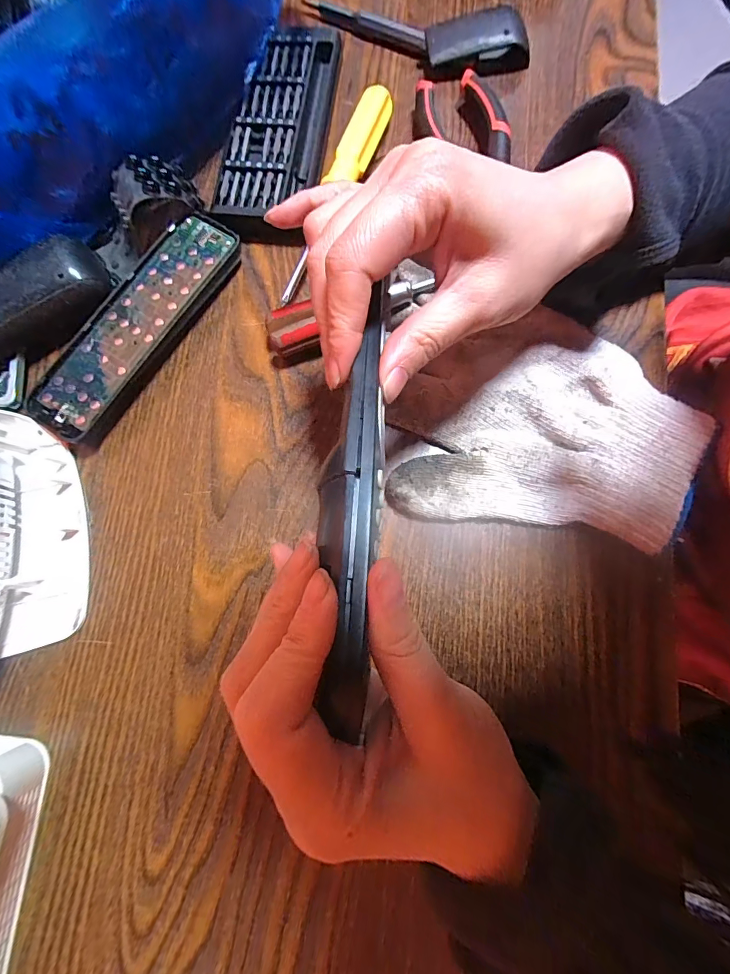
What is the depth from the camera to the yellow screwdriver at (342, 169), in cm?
24.5
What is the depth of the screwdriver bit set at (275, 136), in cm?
25.8
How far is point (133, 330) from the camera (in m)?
0.231
